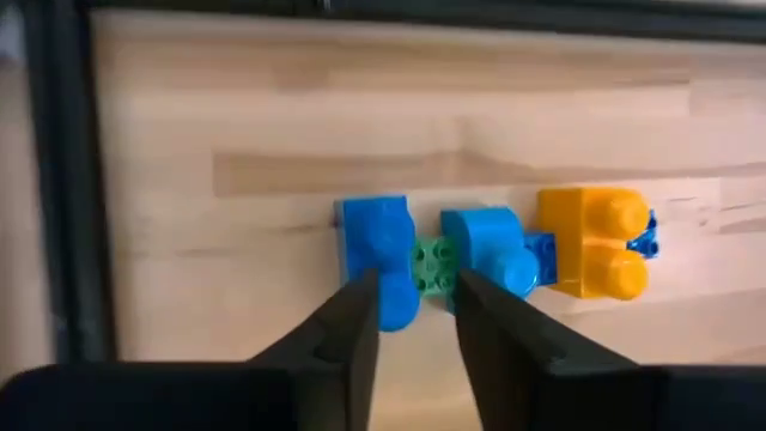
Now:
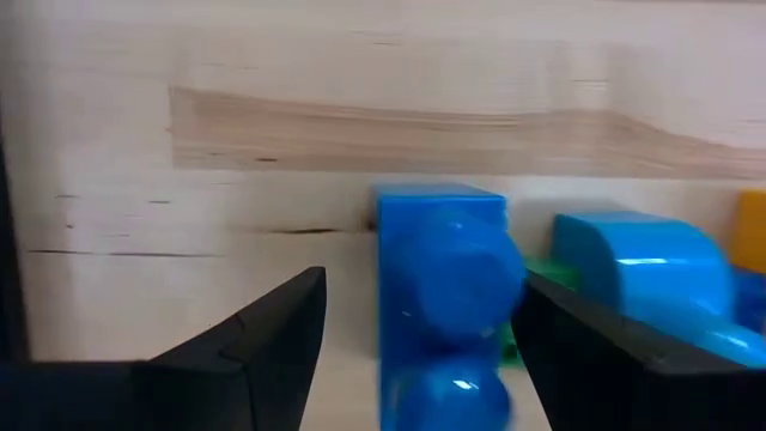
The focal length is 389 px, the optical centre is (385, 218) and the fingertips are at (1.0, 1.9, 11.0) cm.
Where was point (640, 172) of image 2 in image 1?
[484, 183]
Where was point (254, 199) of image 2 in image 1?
[265, 212]
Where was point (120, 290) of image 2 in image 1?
[181, 277]
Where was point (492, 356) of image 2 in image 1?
[406, 274]
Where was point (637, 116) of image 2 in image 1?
[480, 152]
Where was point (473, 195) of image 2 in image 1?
[390, 196]
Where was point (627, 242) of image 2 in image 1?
[473, 219]
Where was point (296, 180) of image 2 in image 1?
[290, 199]
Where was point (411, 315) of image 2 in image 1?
[365, 254]
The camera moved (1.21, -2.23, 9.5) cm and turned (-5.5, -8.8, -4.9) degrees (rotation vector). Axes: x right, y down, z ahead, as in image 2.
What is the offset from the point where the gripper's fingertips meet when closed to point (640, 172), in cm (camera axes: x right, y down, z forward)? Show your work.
In image 1: (484, 183)
Lens distortion: small
With the camera's turn undone = (484, 183) rotated by (5.5, 8.8, 4.9) degrees = (557, 154)
Shift in x = 557 - 640 = -83 px
Pixels from centre = 557 - 385 = 172 px
Depth = (focal length · move right - pixels from centre · move ahead) / shift = (389 · 1.21 - 172 · 9.5) / (-83) = (470.69 - 1634) / (-83) = -1163.31 / (-83) = 14.0 cm
Right of the camera = (x - centre x) · depth / focal length = (640 - 385) · 14.0 / 389 = 9.2 cm
Down from the camera = (y - centre y) · depth / focal length = (172 - 218) · 14.0 / 389 = -1.7 cm
From the fingertips = (right, down, depth) - fingertips = (9.2, -1.7, 14.0) - (1.0, 1.9, 11.0) = (8.2, -3.6, 3.0) cm
Between the fingers? no
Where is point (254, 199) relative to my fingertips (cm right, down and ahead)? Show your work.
In image 1: (265, 212)
Lens distortion: small
With the camera's turn undone = (265, 212) rotated by (5.5, 8.8, 4.9) degrees = (330, 168)
Shift in x = 330 - 254 = 76 px
Pixels from centre = 330 - 385 = -55 px
Depth = (focal length · move right - pixels from centre · move ahead) / shift = (389 · 1.21 - (-55) · 9.5) / 76 = (470.69 - (-522.5)) / 76 = 993.19 / 76 = 13.1 cm
Right of the camera = (x - centre x) · depth / focal length = (254 - 385) · 13.1 / 389 = -4.4 cm
Down from the camera = (y - centre y) · depth / focal length = (199 - 218) · 13.1 / 389 = -0.6 cm
From the fingertips = (right, down, depth) - fingertips = (-4.4, -0.6, 13.1) - (1.0, 1.9, 11.0) = (-5.4, -2.5, 2.1) cm
Between the fingers? no
